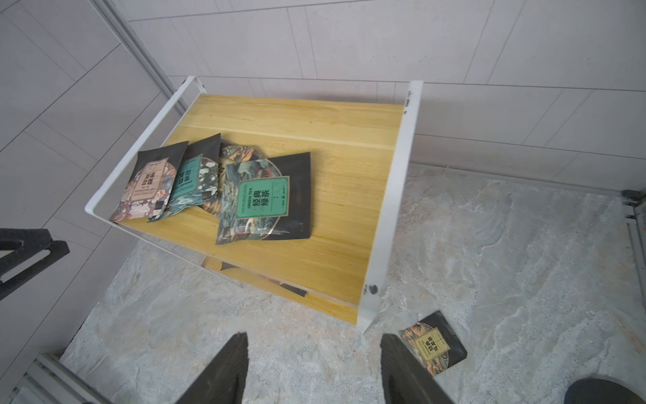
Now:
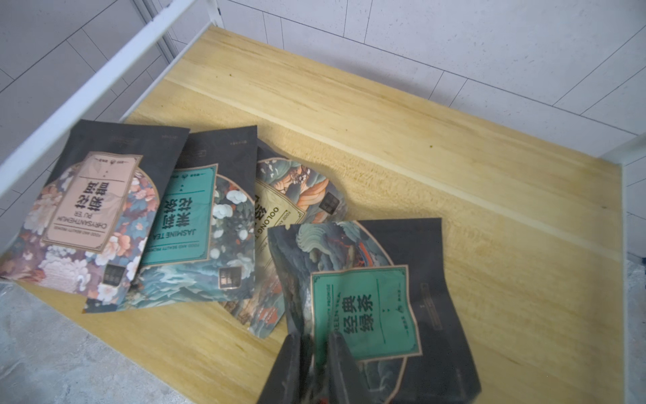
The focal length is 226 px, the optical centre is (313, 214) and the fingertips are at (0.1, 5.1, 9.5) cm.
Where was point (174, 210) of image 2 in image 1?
[183, 176]
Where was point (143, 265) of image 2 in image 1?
[171, 199]
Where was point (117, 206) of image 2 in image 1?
[159, 180]
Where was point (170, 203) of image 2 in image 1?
[181, 173]
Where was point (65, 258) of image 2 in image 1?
[139, 205]
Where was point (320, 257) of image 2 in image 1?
[244, 175]
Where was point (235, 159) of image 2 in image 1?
[210, 149]
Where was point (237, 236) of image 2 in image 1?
[210, 179]
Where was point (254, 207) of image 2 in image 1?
[218, 167]
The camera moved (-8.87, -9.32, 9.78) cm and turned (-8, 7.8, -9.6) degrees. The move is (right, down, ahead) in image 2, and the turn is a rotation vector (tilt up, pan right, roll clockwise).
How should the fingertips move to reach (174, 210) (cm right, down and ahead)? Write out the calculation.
Same point in image 1: (183, 176)
Lens distortion: small
Without the rotation = (183, 176) rotated by (8, -7.8, 9.6) degrees = (144, 110)
Parallax in y = 110 − 210 = -100 px
Pixels from centre = 110 − 214 = -104 px
Depth = (focal length × move down − pixels from centre × move ahead) / parallax = (226 × (-9.32) − (-104) × 9.78) / (-100) = (-2106.32 − (-1017.12)) / (-100) = -1089.2 / (-100) = 10.9 cm
Right of the camera = (x − centre x) × depth / focal length = (174 − 313) × 10.9 / 226 = -6.7 cm
Down from the camera = (y − centre y) × depth / focal length = (210 − 214) × 10.9 / 226 = -0.2 cm
From the fingertips = (right, down, depth) − fingertips = (-6.7, -0.2, 10.9) − (0.1, 5.1, 9.5) = (-6.8, -5.3, 1.4) cm
Between the fingers? no
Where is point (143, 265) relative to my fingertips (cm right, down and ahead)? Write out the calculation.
Same point in image 1: (171, 199)
Lens distortion: small
Without the rotation = (171, 199) rotated by (8, -7.8, 9.6) degrees = (127, 134)
Parallax in y = 134 − 265 = -131 px
Pixels from centre = 134 − 214 = -80 px
Depth = (focal length × move down − pixels from centre × move ahead) / parallax = (226 × (-9.32) − (-80) × 9.78) / (-131) = (-2106.32 − (-782.4)) / (-131) = -1323.92 / (-131) = 10.1 cm
Right of the camera ≈ -7.5 cm
Down from the camera ≈ 2.1 cm
From the fingertips = (right, down, depth) − fingertips = (-7.5, 2.1, 10.1) − (0.1, 5.1, 9.5) = (-7.6, -3.0, 0.6) cm
Between the fingers? no
